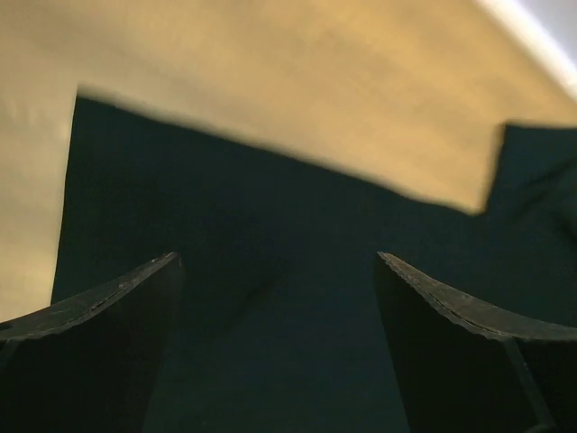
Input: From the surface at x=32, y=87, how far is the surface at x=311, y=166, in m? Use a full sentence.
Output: distance from the surface at x=32, y=87 to the surface at x=311, y=166 is roughly 0.207 m
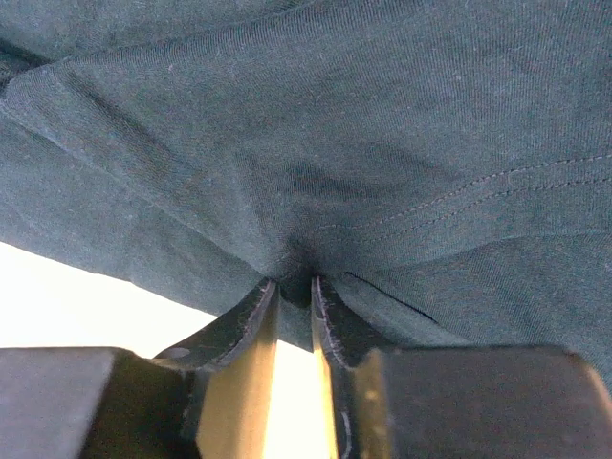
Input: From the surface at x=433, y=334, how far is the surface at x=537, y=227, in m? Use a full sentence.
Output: distance from the surface at x=433, y=334 to the surface at x=537, y=227 is roughly 0.052 m
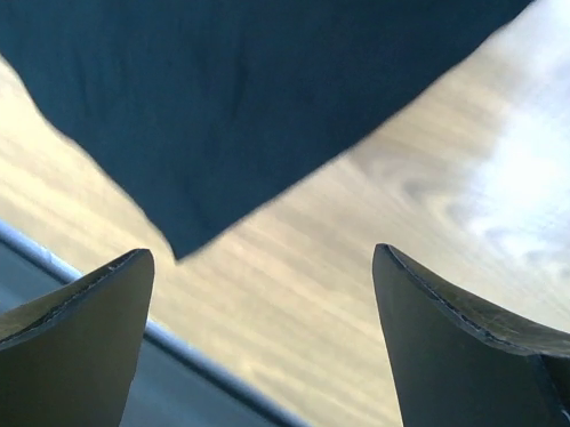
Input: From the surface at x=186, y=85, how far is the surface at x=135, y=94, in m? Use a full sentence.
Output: distance from the surface at x=186, y=85 to the surface at x=135, y=94 is roughly 0.032 m
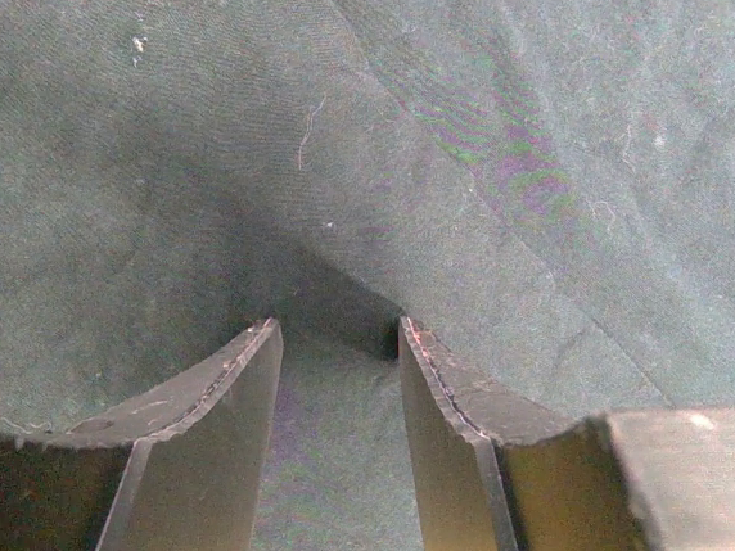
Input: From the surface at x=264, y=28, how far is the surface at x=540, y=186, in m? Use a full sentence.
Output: distance from the surface at x=264, y=28 to the surface at x=540, y=186 is roughly 0.099 m
